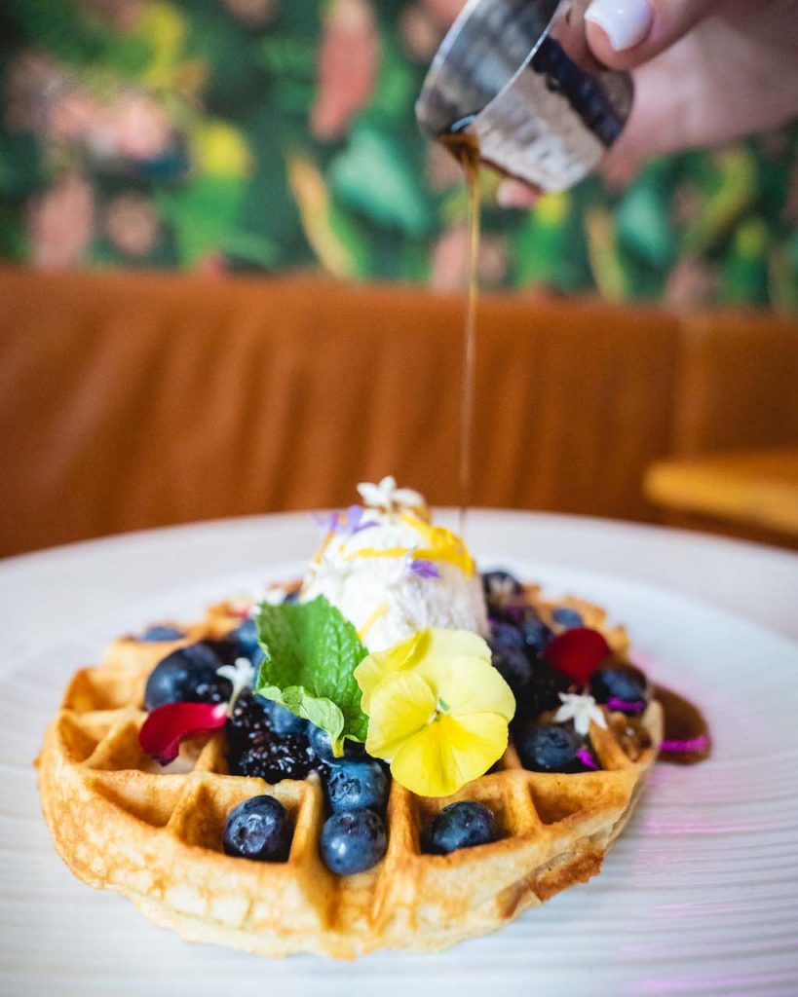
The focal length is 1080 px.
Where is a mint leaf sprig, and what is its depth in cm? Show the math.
Pixel: (313, 667)
Edge pixels: (282, 606), (351, 739)
Apparent span = √((351 - 282)² + (739 - 606)²) = 150 px
True span ≈ 4.2 cm
Distance = focal length · true span / apparent span = 1080 · 4.2 / 150 = 30.2 cm
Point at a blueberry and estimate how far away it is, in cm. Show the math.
Pixel: (186, 678)
Edge pixels: (144, 688), (227, 679)
Apparent span = √((227 - 144)² + (688 - 679)²) = 83 px
True span ≈ 2.5 cm
Distance = focal length · true span / apparent span = 1080 · 2.5 / 83 = 32.5 cm
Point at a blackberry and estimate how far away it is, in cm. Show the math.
Pixel: (265, 745)
Edge pixels: (230, 716), (305, 777)
Apparent span = √((305 - 230)² + (777 - 716)²) = 97 px
True span ≈ 2.7 cm
Distance = focal length · true span / apparent span = 1080 · 2.7 / 97 = 30.1 cm
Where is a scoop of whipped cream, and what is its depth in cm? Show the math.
Pixel: (396, 571)
Edge pixels: (326, 536), (486, 616)
Apparent span = √((486 - 326)² + (616 - 536)²) = 179 px
True span ≈ 5.4 cm
Distance = focal length · true span / apparent span = 1080 · 5.4 / 179 = 32.6 cm
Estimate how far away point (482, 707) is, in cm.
28.0
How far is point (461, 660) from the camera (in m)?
0.285
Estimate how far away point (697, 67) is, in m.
0.420
